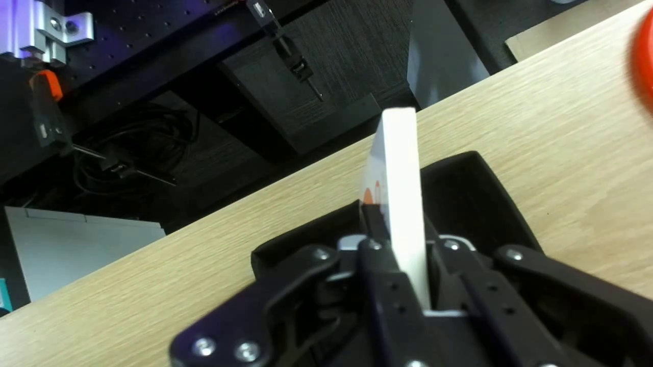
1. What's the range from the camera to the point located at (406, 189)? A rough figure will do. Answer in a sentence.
I'd estimate 5 in.
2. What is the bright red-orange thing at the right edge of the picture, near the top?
It is a rounded red-orange object that is only partly in view, so I can't tell exactly what it is.
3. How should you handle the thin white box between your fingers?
Grip gently, without crushing it.
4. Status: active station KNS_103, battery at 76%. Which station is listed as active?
The active station is KNS_103.
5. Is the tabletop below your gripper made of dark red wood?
No, the tabletop is a light, pale wood colour.
